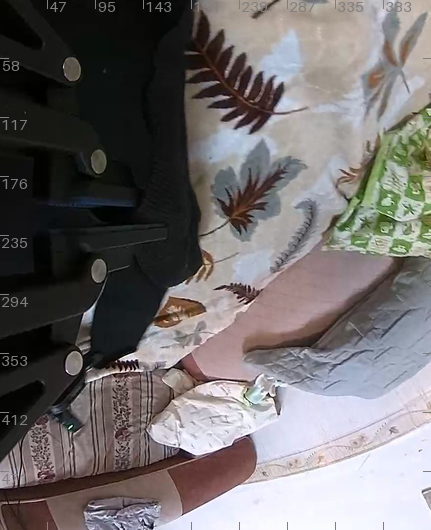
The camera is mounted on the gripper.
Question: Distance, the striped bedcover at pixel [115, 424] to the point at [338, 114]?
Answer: 894 millimetres

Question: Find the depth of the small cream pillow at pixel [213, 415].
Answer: 854 millimetres

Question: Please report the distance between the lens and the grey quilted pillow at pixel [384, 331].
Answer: 522 millimetres

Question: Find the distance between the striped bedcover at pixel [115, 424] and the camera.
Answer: 748 millimetres

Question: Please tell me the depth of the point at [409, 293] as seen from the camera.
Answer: 491 millimetres

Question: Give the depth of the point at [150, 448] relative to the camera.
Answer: 822 millimetres

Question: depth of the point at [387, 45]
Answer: 206 millimetres

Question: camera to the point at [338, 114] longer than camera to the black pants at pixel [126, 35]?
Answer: yes

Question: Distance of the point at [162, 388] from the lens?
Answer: 885 millimetres

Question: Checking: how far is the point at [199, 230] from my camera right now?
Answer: 366 millimetres

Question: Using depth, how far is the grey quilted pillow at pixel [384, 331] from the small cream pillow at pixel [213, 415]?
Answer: 578 millimetres

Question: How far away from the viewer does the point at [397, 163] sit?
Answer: 343 millimetres

